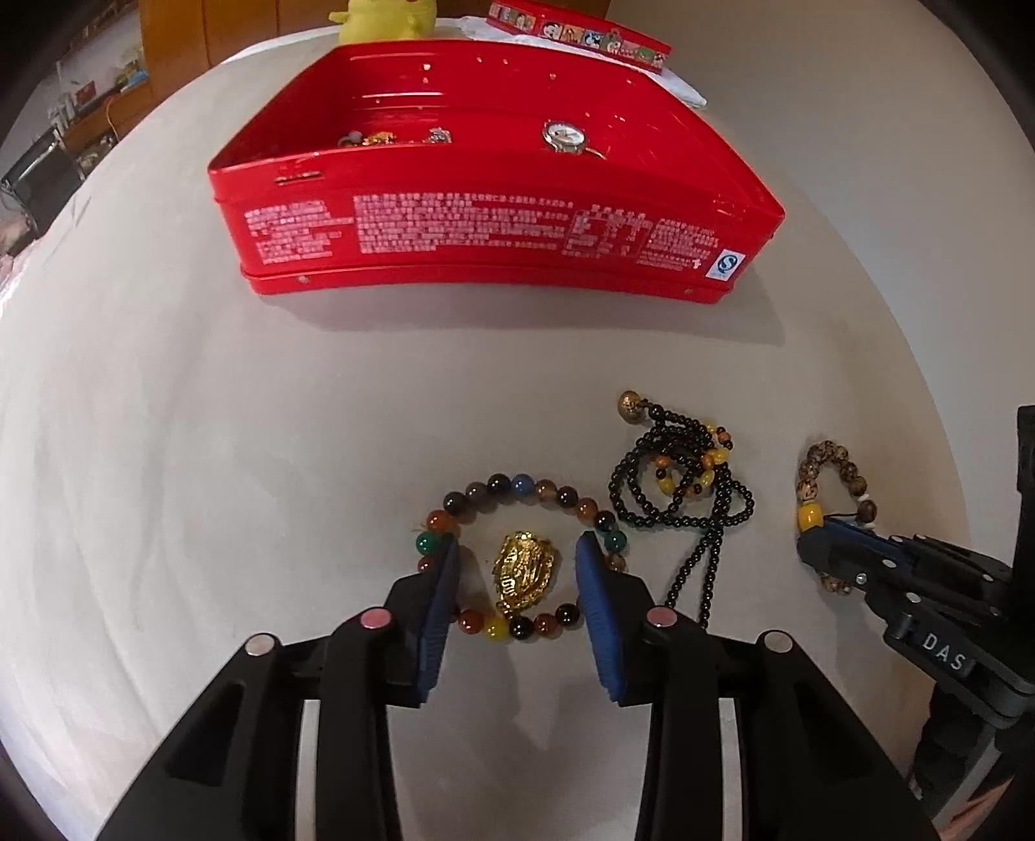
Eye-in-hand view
If you crop this photo a little at a time from the bottom edge, which of the wristwatch or the gold pendant gets cut off first? -> The gold pendant.
Towing the gold pendant and the wristwatch away from the lens together, is the wristwatch the trailing one? -> No.
